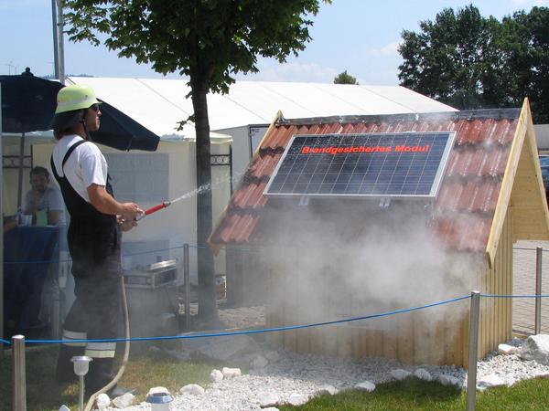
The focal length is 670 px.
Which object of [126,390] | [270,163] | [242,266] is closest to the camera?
[126,390]

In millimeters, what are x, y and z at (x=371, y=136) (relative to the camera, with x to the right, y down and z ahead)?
(964, -683, 6621)

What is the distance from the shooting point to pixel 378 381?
18.3ft

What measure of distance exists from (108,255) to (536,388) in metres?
3.55

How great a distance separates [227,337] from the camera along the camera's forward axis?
22.5 ft

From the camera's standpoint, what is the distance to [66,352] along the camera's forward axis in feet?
17.3

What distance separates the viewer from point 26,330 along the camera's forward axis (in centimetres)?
685

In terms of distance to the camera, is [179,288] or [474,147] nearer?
[474,147]

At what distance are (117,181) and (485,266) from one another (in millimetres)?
6129

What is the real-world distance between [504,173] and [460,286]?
101 cm

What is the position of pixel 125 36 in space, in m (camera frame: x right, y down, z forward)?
(-1.61, -1.83, 7.24)

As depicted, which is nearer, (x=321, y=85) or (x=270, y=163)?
(x=270, y=163)

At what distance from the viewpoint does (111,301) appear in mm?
5105

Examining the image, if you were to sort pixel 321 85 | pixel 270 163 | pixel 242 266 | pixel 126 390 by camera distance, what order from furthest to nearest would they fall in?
pixel 321 85, pixel 242 266, pixel 270 163, pixel 126 390

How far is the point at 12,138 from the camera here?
894 centimetres

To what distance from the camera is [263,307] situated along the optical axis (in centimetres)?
918

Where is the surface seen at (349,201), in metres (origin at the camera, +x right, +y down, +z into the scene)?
(0.68, -0.04, 6.07)

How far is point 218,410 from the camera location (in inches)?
194

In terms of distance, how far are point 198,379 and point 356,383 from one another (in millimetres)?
1337

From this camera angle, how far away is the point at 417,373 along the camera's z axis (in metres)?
5.56

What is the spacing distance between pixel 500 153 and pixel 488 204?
65cm

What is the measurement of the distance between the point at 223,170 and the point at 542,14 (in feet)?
213

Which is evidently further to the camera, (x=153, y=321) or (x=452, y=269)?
(x=153, y=321)
